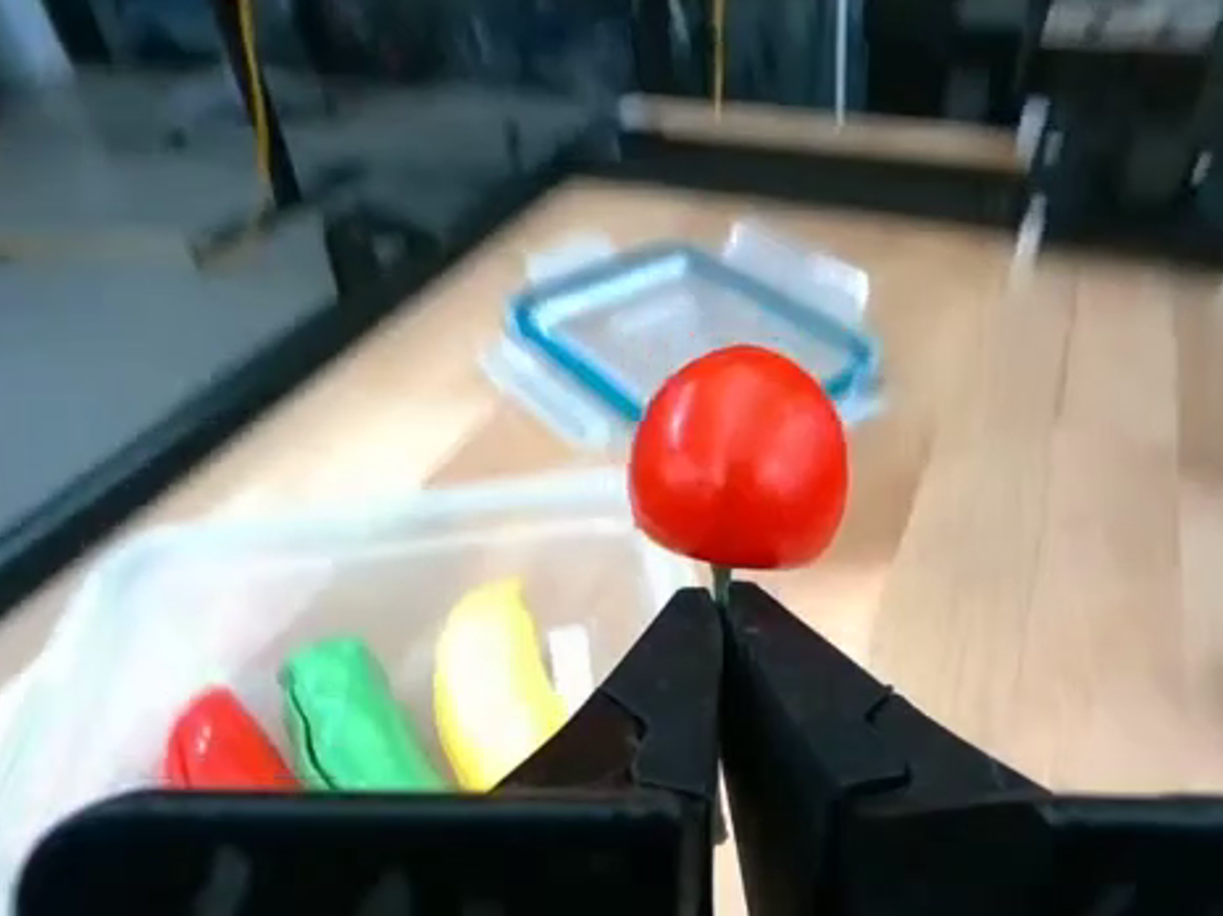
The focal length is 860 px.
<question>If this photo were rotated 360 degrees, which side would the tupperware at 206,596 be on, right or left?</question>
<answer>left</answer>
<question>In top-left-origin pixel coordinates, would checking whether the y of the small red tomato at 740,446 exceeds the y of the tupperware return true?</question>
<answer>no</answer>
<question>An arrow in the image starts at the tupperware and ends at the banana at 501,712. Ignoring vertical movement, which way does it point, left or right?</question>
<answer>right</answer>
<question>Turn the picture a full 360 degrees. Is the small red tomato at 740,446 now to the right or left of the banana?</question>
<answer>right</answer>
<question>If this scene were split into depth-ordered layers for compositing, would the layer for the tupperware sit below the layer for the small red tomato at 740,446?</question>
<answer>yes</answer>
<question>If the true camera distance of the banana were mistakenly recorded as the distance of the small red tomato at 740,446, would the recorded value for the small red tomato at 740,446 be too high or too low?</question>
<answer>too high</answer>
